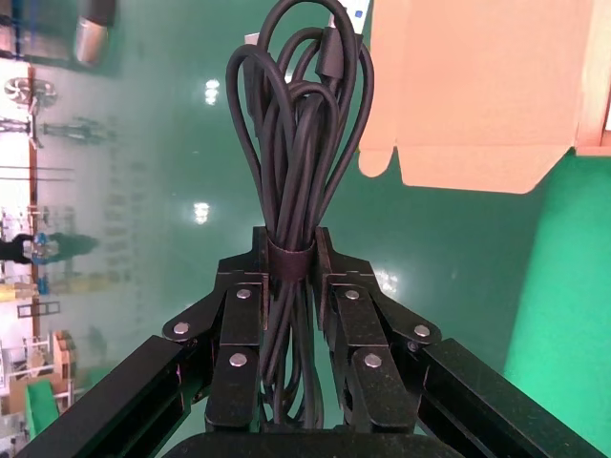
Question: So how far is the point at (184, 163) from the point at (526, 70) in inches?
Answer: ~29.4 inches.

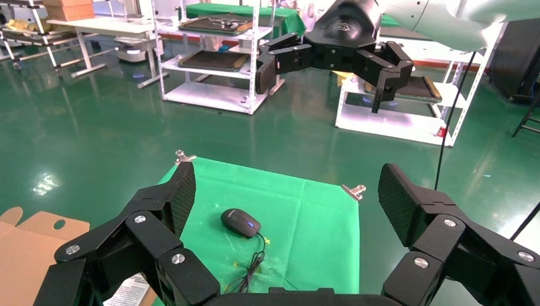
Question: So how far is the point at (439, 244) from the point at (365, 280) in inches?
Answer: ~58.5 inches.

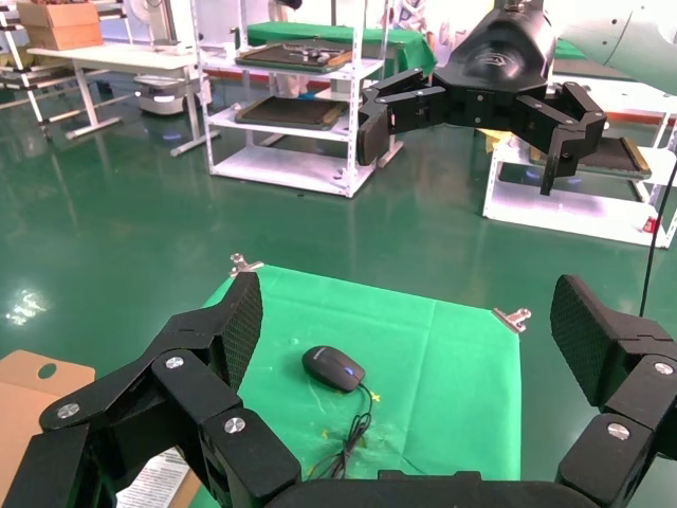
Question: So how far is the point at (366, 436) from the point at (377, 220) in inches?
Answer: ~75.1 inches.

